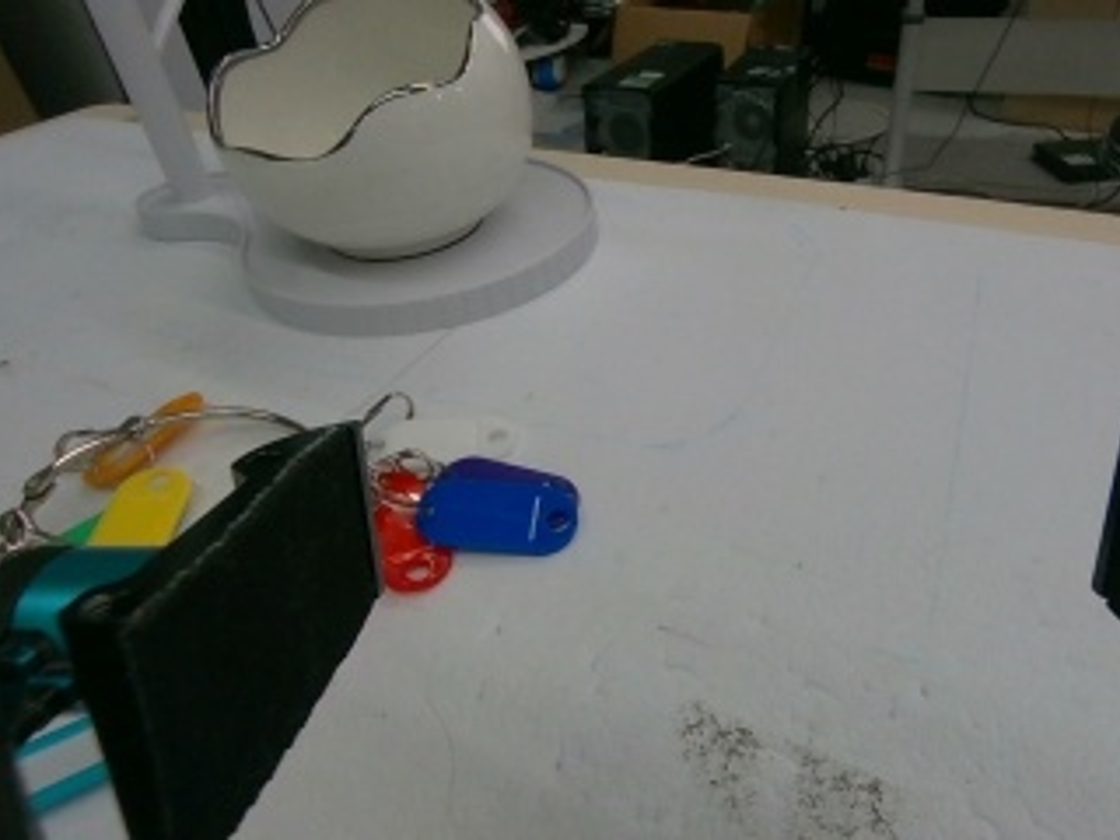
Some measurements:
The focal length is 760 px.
After turning this image a quarter turn clockwise, is the yellow tag at [145, 509] above or below the blue tag at [498, 509]?
Answer: above
Suppose a tracker confused the two and placed the blue tag at [498, 509] at the yellow tag at [145, 509]'s location. In the image, is its error toward the left or right?
Answer: left
